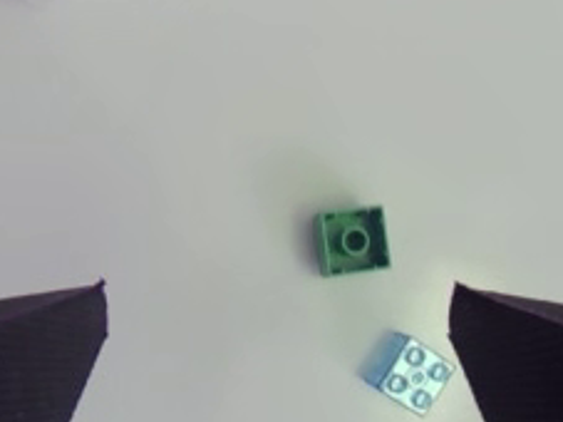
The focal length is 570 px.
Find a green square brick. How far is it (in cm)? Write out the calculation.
Location: (348, 232)
Edges: (318, 245), (385, 236)
Apparent span = √((385 − 318)² + (245 − 236)²) = 68 px
True span ≈ 3.3 cm
Depth = focal length × true span / apparent span = 570 × 3.3 / 68 = 27.7 cm
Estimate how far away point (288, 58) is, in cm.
30.5
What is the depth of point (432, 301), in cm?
28.7
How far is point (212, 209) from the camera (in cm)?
28.3
